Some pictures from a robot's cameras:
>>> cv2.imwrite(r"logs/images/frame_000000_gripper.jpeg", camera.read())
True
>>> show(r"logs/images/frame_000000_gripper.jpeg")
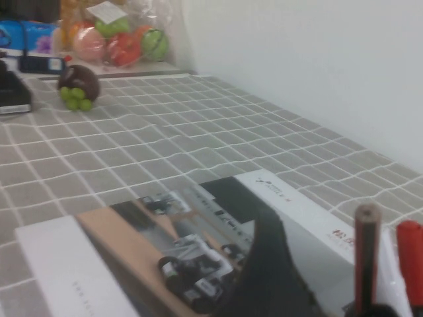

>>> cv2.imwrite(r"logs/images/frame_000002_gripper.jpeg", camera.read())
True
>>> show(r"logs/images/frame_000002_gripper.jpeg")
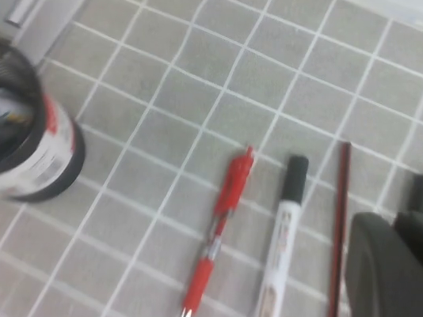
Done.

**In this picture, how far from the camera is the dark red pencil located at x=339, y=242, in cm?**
About 35.3 cm.

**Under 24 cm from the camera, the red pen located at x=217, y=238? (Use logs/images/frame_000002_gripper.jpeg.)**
No.

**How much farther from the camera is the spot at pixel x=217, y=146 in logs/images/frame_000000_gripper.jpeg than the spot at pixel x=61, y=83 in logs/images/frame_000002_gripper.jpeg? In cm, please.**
21.8 cm.

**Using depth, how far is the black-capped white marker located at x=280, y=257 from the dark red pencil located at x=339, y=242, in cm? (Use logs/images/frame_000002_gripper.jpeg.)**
About 4.7 cm.

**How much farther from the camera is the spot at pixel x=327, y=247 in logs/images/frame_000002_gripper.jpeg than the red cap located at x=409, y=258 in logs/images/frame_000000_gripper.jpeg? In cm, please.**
14.9 cm.

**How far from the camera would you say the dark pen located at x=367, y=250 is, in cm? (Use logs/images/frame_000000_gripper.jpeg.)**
About 14.1 cm.

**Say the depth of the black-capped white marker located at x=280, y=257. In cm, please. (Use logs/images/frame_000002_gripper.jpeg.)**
About 34.0 cm.

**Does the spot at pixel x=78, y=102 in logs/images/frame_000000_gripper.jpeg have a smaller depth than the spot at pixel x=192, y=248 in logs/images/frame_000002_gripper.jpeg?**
No.

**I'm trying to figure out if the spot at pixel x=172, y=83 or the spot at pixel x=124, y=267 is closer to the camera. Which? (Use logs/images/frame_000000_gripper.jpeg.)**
The spot at pixel x=124, y=267.

